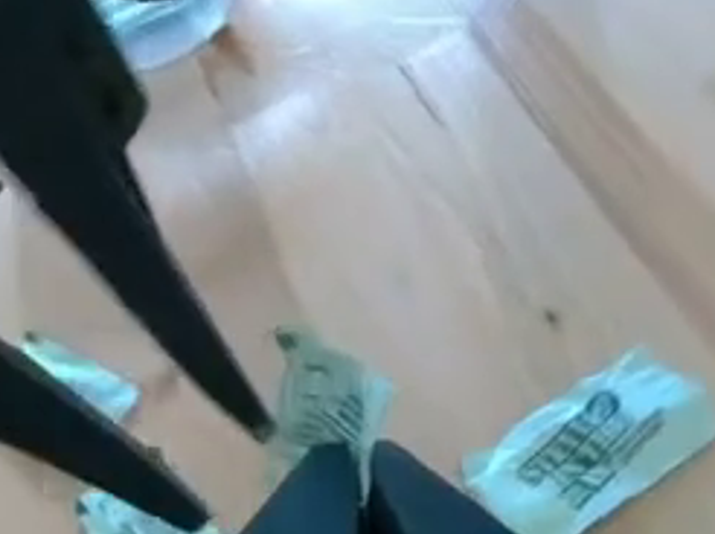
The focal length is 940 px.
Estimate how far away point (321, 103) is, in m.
0.356
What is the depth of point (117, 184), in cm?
15.2
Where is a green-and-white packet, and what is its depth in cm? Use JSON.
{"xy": [594, 448], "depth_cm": 24.0}
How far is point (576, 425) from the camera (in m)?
0.245
